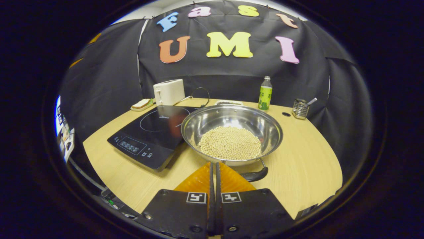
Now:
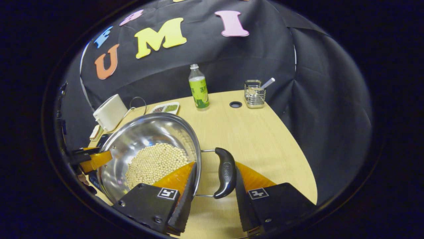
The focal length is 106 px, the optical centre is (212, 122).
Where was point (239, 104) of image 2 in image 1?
[288, 115]
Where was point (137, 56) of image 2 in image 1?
[207, 54]
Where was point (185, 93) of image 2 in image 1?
[242, 98]
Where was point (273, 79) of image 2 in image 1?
[315, 99]
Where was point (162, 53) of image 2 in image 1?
[230, 60]
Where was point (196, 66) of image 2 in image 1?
[268, 78]
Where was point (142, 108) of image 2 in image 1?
[202, 99]
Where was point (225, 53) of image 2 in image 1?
[280, 75]
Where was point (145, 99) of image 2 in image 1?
[203, 94]
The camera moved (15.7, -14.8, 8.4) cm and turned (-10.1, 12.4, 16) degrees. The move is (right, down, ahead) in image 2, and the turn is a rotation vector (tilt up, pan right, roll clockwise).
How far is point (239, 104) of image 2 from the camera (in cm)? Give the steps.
Same point in image 1: (288, 115)
Lens distortion: too large to triangulate
Estimated depth ≈ 46.3 cm
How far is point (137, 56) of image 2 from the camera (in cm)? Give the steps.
Same point in image 1: (207, 54)
Lens distortion: too large to triangulate
Estimated depth ≈ 43.5 cm
